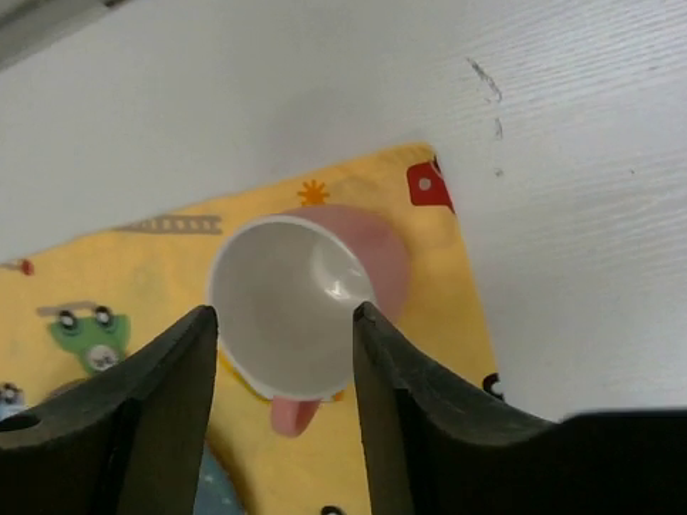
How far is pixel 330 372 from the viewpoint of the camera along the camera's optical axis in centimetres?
25.7

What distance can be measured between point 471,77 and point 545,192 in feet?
0.238

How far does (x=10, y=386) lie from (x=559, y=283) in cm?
44.1

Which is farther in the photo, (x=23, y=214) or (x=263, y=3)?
(x=23, y=214)

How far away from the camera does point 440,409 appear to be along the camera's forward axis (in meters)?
0.080

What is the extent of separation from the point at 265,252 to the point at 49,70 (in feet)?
0.842

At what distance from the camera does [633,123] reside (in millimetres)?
282

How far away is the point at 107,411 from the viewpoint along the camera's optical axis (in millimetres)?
76

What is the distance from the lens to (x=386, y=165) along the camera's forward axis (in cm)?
32.5

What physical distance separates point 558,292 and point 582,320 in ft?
0.063

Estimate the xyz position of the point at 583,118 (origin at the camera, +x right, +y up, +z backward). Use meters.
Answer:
(0.121, 0.070, -0.289)

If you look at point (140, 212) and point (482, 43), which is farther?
point (140, 212)

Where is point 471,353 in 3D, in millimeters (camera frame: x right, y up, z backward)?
(73, -55, -328)

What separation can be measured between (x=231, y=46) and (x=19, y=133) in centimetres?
19.9

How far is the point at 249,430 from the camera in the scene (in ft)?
1.269

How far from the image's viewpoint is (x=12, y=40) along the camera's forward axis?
1.331 ft

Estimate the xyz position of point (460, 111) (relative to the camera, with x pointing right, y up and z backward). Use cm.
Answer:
(6.3, 7.9, -30.8)

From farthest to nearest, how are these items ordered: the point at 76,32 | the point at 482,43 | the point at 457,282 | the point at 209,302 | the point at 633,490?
1. the point at 76,32
2. the point at 457,282
3. the point at 482,43
4. the point at 209,302
5. the point at 633,490

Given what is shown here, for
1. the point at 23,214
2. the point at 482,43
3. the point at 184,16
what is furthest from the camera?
the point at 23,214

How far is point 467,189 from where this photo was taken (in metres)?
0.314

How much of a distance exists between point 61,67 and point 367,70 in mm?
234

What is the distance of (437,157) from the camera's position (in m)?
0.316
